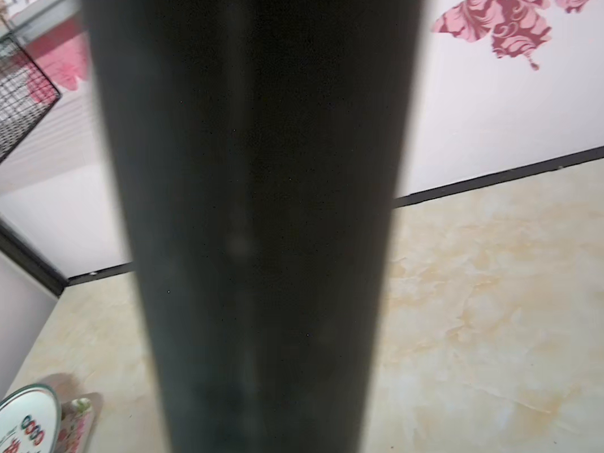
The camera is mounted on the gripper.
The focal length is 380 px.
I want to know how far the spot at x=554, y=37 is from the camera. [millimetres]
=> Around 472 millimetres.
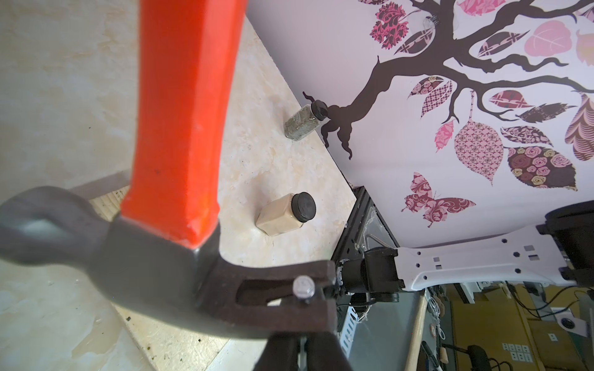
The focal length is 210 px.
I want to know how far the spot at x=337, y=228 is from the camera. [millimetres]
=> Around 535 millimetres.
